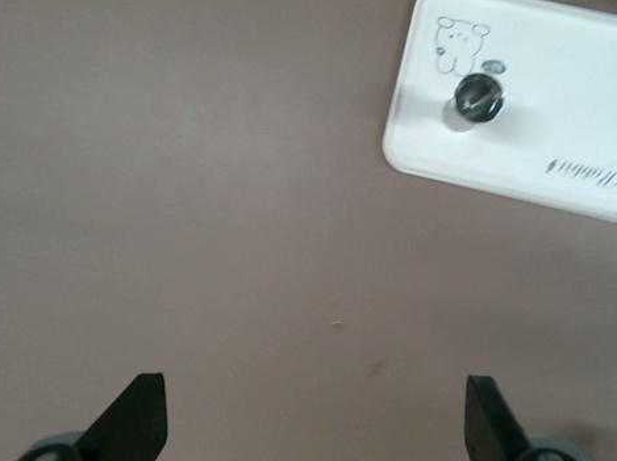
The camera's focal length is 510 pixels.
<question>For the log: distance between point (x=415, y=321) and point (x=371, y=89) in mm? Answer in a sentence.</question>
<answer>It's about 276 mm.</answer>
<question>Given point (x=490, y=413) and point (x=415, y=321), return the one farther from the camera. Answer in a sentence.</question>
<answer>Point (x=415, y=321) is more distant.</answer>
<question>Point (x=305, y=369) to point (x=490, y=413), how far in mm? Tell me briefly.</question>
<answer>Roughly 514 mm in a straight line.</answer>
<question>what's the real distance point (x=251, y=206) to point (x=292, y=163)
(in mm) Tell me briefly.</question>
<answer>Roughly 71 mm.</answer>
<question>Along the viewing direction, how far away is point (x=292, y=163) in mm? Tell me briefly.</question>
<answer>603 mm, roughly.</answer>
<question>What's the depth of point (x=305, y=369) in this frame in mm? Tell me briefly.</question>
<answer>622 mm or so.</answer>
<question>What's the distance to point (x=251, y=206) from the camera position in mm? Tell me briefly.</question>
<answer>Close to 614 mm.</answer>
